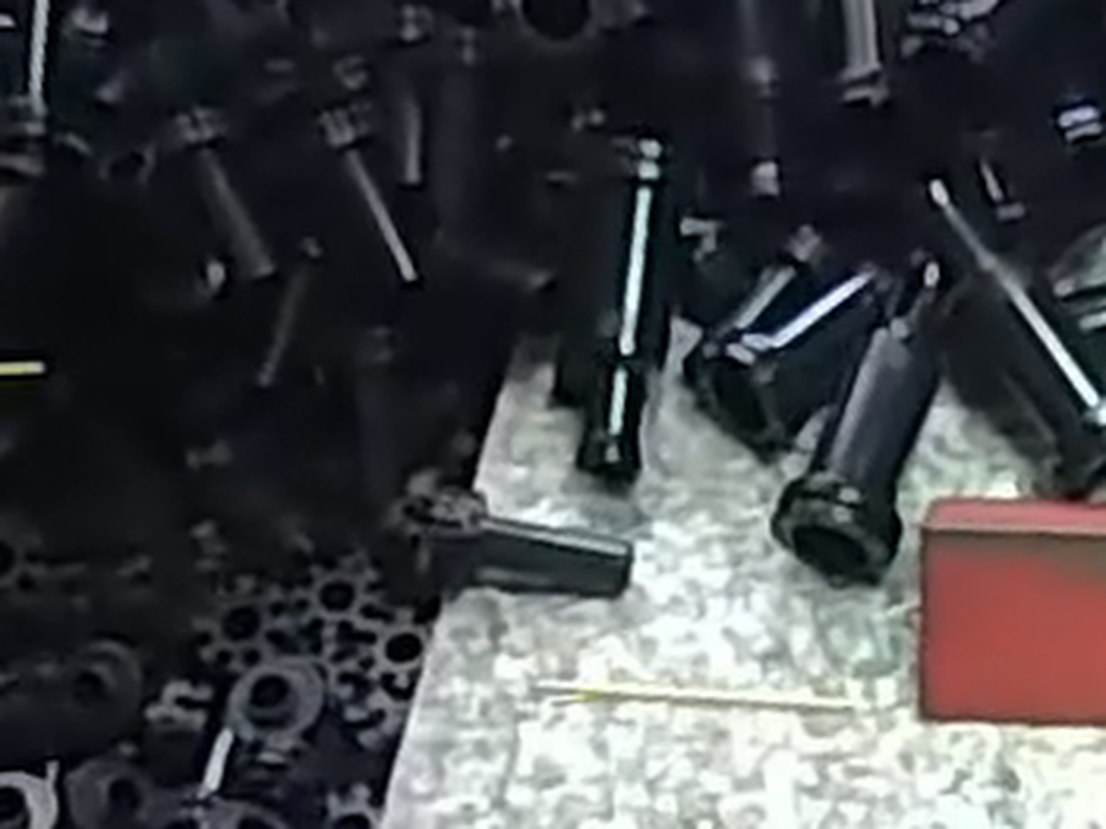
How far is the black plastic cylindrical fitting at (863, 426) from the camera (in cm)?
45.1
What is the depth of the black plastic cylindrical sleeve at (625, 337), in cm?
46.4
